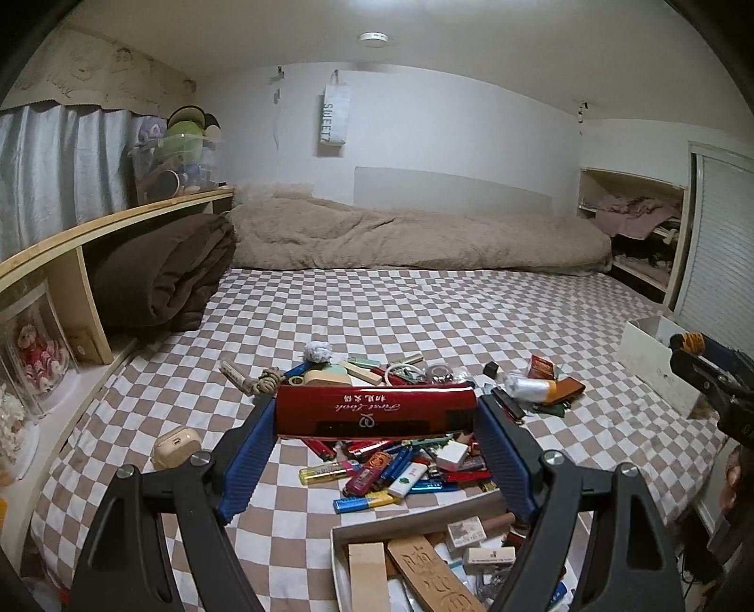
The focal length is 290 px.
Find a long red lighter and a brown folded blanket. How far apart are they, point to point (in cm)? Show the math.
Long red lighter: pixel (375, 410), depth ≈ 9.9 cm
Brown folded blanket: pixel (165, 273), depth ≈ 47.0 cm
Gap in the image plane ≈ 44.0 cm
Depth gap = 47.0 - 9.9 = 37.1 cm
Distance = sqrt(gap in the image plane^2 + depth gap^2) = sqrt(44.0^2 + 37.1^2) = 57.6 cm
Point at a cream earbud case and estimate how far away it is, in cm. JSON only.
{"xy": [176, 445], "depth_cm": 28.2}
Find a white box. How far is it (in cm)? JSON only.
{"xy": [372, 527], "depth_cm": 22.1}
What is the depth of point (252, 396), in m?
0.451
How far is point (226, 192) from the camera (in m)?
1.011
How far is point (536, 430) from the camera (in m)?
0.400
